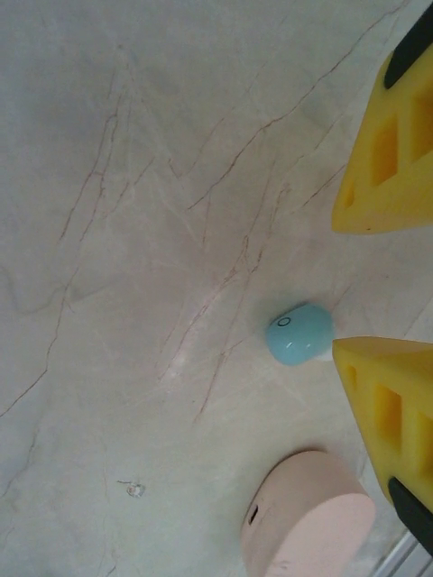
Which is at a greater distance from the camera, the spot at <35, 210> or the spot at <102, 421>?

I'd go with the spot at <102, 421>.

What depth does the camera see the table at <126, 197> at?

It's roughly 8.5 cm from the lens.

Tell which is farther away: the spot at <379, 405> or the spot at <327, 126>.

The more distant is the spot at <327, 126>.

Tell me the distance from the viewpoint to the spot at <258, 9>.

I'd estimate 8.0 cm.

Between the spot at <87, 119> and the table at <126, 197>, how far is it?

That's roughly 1.8 cm.

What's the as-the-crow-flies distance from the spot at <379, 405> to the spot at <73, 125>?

Around 8.7 cm.

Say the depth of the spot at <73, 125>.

I'd estimate 7.6 cm.

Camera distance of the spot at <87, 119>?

7.7 cm.

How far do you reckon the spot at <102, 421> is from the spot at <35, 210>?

6.3 cm

